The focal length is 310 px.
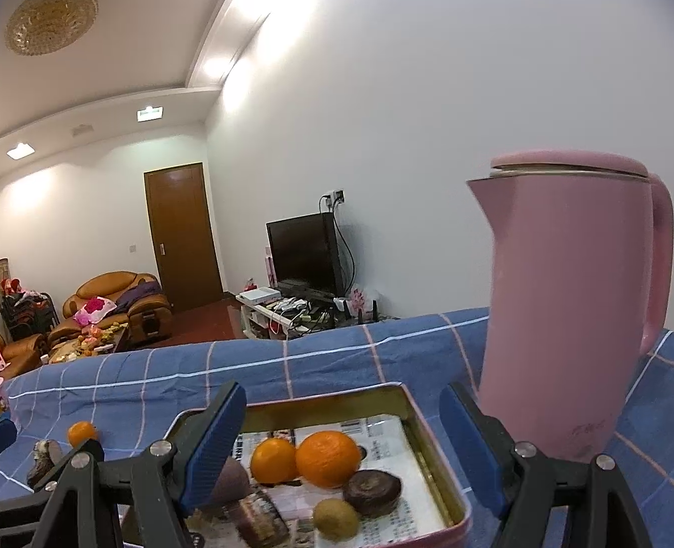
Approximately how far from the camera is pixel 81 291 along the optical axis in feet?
9.370

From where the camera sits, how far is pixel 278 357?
0.305 metres

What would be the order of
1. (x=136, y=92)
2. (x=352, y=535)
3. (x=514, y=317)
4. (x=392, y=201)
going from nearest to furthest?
(x=352, y=535)
(x=514, y=317)
(x=392, y=201)
(x=136, y=92)

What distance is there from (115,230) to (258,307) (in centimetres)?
303.8

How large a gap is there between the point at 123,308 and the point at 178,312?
3.882 ft

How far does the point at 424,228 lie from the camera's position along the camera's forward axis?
1.241 meters

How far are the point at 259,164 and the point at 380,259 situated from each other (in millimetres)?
1628

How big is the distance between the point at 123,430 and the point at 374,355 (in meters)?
0.303

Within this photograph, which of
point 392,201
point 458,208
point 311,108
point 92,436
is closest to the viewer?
point 92,436

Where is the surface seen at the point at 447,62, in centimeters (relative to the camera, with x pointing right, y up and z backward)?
(41.2, 82.6, -91.8)

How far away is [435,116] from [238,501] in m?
1.266

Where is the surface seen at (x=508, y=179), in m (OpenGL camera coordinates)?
(0.098, 0.057, -0.151)

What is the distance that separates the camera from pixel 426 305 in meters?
1.315

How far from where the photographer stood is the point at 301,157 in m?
1.944

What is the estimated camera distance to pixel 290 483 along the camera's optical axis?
0.194 meters

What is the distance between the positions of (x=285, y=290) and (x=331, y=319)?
720 millimetres

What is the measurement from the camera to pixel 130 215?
354.0cm

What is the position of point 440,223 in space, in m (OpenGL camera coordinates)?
(0.410, 0.208, -1.166)

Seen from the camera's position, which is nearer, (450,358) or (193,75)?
(450,358)

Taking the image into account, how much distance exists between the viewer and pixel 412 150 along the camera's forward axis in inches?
47.16

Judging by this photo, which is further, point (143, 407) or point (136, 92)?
point (136, 92)

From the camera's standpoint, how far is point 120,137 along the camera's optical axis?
3.326m

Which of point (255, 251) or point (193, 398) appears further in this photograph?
point (255, 251)
